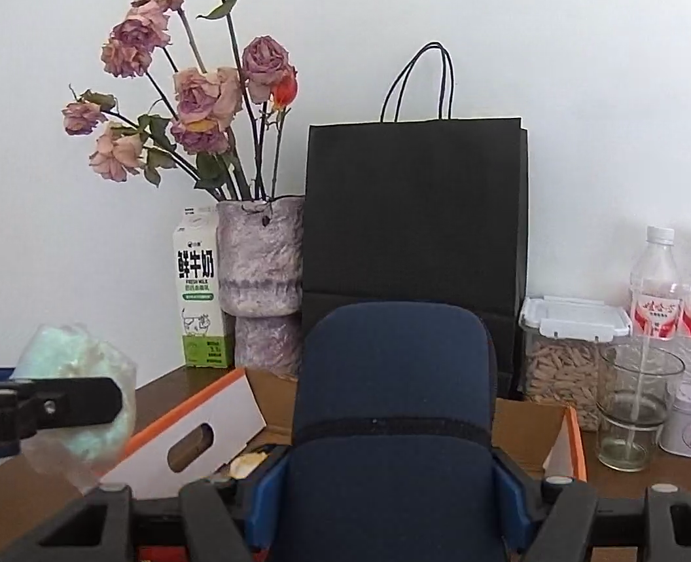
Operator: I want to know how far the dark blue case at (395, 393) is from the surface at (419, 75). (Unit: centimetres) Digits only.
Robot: 54.6
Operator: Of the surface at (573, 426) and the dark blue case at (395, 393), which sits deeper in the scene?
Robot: surface at (573, 426)
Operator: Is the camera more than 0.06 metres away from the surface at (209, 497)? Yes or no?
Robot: Yes
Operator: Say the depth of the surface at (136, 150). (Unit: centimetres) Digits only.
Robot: 55.6
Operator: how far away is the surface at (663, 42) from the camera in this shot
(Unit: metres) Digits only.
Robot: 0.444
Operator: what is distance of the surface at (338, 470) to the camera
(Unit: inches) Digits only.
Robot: 4.4
